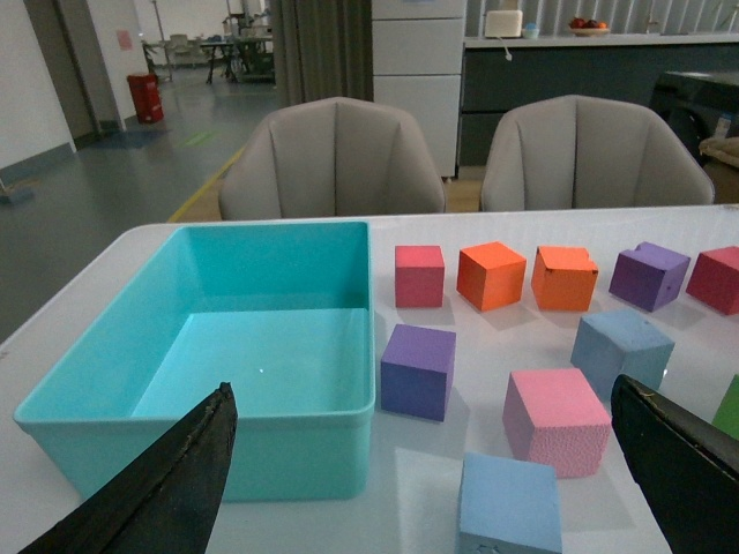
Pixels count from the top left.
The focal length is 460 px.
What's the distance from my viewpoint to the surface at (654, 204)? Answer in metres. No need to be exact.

1.00

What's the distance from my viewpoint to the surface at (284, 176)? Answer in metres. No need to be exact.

1.02

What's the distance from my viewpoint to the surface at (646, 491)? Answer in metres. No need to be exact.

0.09

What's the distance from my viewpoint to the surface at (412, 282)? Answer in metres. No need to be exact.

0.56

